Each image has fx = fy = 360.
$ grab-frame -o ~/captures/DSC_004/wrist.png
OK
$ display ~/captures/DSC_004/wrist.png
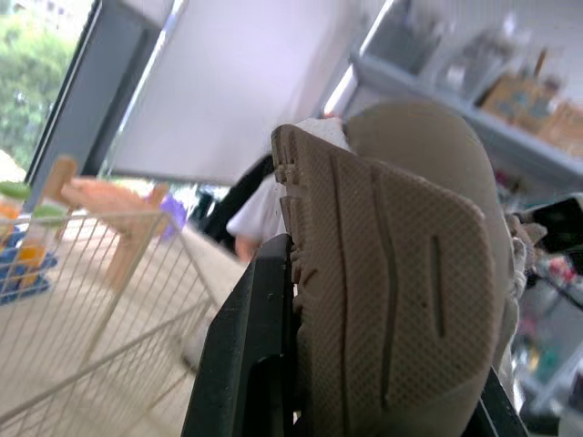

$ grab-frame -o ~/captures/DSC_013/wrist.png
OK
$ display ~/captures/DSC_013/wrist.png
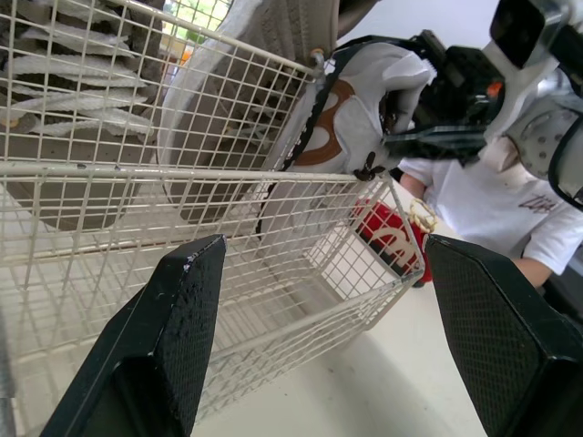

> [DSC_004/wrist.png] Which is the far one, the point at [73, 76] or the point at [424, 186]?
The point at [73, 76].
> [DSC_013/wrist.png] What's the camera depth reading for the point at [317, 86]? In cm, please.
24.0 cm.
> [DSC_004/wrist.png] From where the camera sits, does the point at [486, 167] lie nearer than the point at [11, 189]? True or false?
True.
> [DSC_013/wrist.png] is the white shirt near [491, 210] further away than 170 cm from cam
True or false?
False.
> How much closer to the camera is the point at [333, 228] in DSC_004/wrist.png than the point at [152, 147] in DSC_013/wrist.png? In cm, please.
17.1 cm.
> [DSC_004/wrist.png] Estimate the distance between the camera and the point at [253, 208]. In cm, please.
109.4 cm.
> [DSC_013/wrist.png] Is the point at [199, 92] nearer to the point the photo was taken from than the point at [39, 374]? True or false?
False.
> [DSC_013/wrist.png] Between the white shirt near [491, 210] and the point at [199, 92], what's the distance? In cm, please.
93.0 cm.
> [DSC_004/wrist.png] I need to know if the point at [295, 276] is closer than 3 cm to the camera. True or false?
False.
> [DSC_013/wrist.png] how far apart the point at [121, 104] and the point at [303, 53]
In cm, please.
11.9 cm.
